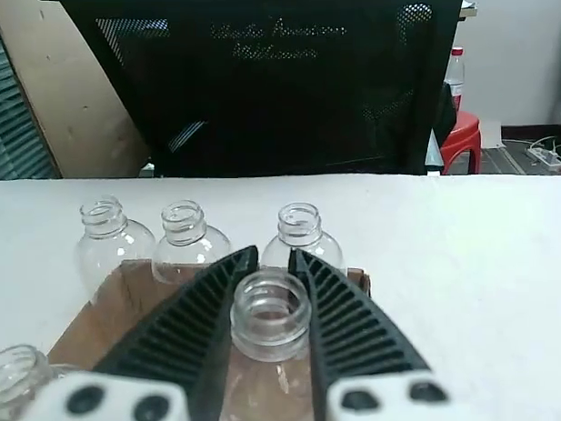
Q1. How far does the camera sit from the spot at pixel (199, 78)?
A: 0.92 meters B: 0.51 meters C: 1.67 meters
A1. B

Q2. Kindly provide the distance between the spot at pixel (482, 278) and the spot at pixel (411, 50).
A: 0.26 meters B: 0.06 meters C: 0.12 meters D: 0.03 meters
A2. A

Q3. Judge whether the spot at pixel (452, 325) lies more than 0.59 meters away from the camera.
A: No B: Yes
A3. A

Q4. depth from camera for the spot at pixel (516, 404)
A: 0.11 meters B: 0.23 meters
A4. B

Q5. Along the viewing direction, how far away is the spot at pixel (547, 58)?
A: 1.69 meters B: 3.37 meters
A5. A

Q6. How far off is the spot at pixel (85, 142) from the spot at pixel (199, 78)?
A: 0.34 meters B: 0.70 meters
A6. B

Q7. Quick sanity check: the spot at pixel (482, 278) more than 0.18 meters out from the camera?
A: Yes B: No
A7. A

